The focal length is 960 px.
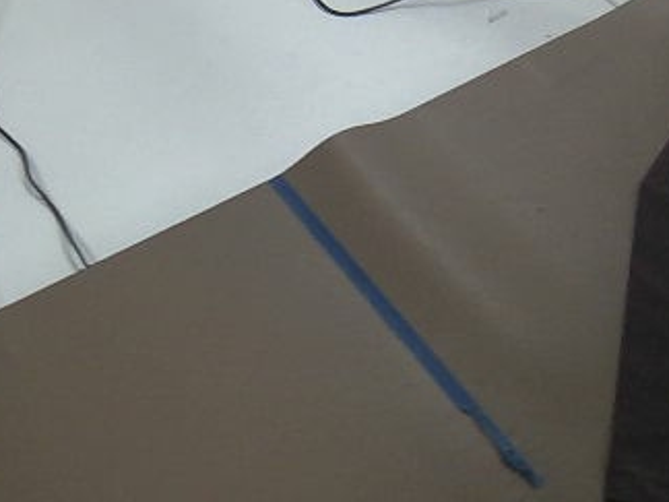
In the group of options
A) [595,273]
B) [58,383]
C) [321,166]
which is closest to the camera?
[58,383]

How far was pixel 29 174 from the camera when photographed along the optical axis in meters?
0.762

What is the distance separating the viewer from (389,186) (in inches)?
24.09

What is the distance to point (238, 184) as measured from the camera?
0.756m

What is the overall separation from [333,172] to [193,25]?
327 mm

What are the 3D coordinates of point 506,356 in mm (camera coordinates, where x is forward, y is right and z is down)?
(535, 95, 58)

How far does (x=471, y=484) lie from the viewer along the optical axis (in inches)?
19.13

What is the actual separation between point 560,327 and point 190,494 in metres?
0.226

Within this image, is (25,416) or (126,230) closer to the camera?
(25,416)

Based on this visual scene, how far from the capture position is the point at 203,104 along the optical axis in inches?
32.07

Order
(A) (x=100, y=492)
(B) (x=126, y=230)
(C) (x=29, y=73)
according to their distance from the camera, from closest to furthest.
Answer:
(A) (x=100, y=492) < (B) (x=126, y=230) < (C) (x=29, y=73)

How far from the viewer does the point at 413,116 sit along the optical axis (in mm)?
651

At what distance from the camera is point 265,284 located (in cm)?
56.4

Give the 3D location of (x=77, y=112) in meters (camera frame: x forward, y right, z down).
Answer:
(0.807, -0.216, -0.116)

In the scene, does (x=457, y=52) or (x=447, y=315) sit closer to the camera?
(x=447, y=315)

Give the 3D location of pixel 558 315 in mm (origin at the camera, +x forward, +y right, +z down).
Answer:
(553, 126, 37)

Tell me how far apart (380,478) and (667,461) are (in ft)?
0.480

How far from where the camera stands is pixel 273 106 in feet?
2.666

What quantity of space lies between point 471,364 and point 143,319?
0.615 ft

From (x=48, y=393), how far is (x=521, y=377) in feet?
0.850

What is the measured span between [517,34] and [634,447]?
1.544 feet

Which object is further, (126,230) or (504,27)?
(504,27)

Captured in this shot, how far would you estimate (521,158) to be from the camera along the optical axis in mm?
628
